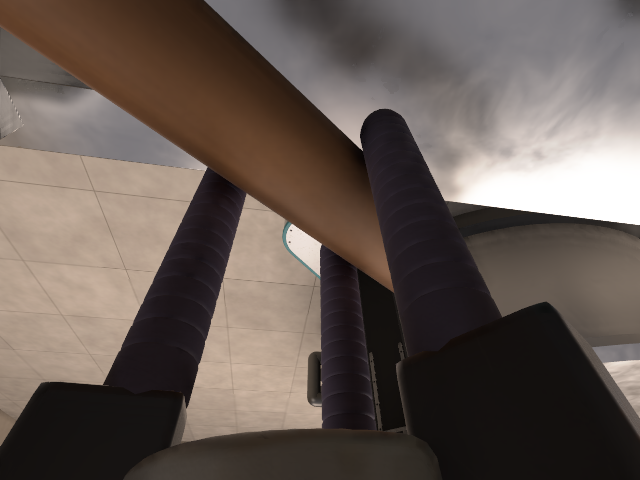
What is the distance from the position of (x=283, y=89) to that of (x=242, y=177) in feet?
0.09

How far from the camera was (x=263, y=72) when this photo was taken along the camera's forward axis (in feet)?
0.29

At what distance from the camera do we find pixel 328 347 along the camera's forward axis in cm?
11.3

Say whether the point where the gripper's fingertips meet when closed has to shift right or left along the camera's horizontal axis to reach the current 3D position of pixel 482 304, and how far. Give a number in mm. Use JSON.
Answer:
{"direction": "right", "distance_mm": 28}

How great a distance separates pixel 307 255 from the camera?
48.63 inches

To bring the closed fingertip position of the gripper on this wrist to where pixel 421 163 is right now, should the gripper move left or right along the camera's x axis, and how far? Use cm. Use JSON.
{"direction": "right", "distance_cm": 2.9}

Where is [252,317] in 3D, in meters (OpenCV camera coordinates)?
(-0.422, 0.485, 1.986)

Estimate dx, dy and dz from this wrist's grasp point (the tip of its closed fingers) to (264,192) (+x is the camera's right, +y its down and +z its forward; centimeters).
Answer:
(-1.6, 1.0, -3.8)

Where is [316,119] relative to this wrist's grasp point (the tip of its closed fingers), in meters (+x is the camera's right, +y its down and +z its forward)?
(0.001, -0.012, -0.041)

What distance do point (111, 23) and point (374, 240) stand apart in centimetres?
9.3

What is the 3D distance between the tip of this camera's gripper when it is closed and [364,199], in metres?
0.04

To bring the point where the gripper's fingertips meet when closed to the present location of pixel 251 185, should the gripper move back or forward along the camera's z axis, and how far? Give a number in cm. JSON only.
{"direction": "back", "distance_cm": 3.9}

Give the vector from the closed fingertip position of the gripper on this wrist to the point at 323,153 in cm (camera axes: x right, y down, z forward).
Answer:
(0.3, -0.1, -4.1)

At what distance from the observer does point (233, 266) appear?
1.66 meters

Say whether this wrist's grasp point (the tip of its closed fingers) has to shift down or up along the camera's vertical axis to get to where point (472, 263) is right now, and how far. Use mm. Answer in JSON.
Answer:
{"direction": "down", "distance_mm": 30}

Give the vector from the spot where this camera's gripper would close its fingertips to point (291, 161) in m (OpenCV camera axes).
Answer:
(-0.007, 0.002, -0.045)

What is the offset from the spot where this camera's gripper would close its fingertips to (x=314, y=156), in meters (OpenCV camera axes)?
(0.000, 0.000, -0.043)

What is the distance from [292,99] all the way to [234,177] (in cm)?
2.9

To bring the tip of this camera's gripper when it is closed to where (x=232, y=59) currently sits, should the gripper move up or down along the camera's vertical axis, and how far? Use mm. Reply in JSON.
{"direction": "up", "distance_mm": 21}

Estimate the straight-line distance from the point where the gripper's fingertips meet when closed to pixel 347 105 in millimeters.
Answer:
155
